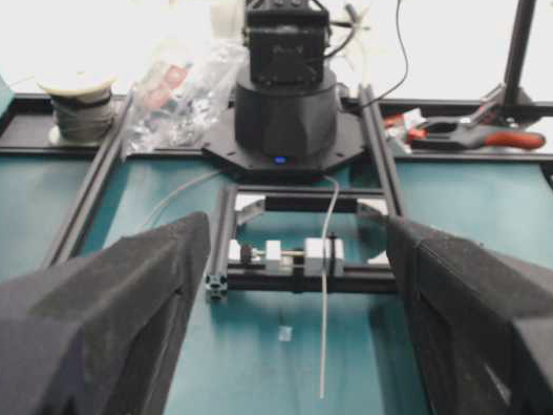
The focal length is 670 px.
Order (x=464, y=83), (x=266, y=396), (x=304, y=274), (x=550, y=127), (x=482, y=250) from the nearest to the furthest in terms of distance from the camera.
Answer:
(x=482, y=250), (x=266, y=396), (x=304, y=274), (x=550, y=127), (x=464, y=83)

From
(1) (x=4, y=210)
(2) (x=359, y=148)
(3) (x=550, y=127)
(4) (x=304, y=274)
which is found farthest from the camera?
(3) (x=550, y=127)

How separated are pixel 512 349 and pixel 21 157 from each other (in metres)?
0.782

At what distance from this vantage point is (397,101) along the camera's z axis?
3.038 ft

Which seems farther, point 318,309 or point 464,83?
point 464,83

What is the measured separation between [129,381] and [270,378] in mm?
387

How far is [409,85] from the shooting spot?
3.497ft

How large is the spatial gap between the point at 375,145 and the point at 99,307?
68.7 centimetres

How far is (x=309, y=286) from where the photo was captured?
0.568 metres

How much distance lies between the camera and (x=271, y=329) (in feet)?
1.813

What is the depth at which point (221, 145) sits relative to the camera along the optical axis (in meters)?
0.772

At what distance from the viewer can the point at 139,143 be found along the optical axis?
0.797m

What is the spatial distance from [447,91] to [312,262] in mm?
574

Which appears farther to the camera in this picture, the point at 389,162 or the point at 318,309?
the point at 389,162

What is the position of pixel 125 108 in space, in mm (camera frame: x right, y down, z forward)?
(-189, -123, 835)

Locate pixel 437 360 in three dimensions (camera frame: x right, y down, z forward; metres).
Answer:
(0.032, 0.031, 0.133)

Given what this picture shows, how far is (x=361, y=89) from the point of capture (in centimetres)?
93.3

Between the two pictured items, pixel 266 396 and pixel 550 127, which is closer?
pixel 266 396

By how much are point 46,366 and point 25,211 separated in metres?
0.643

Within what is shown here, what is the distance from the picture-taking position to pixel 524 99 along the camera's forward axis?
3.023 ft

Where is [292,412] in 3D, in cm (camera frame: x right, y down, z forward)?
(1.1, 14.7, 47.9)

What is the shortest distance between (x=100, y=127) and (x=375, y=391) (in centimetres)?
48.0

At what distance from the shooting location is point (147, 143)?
2.622ft
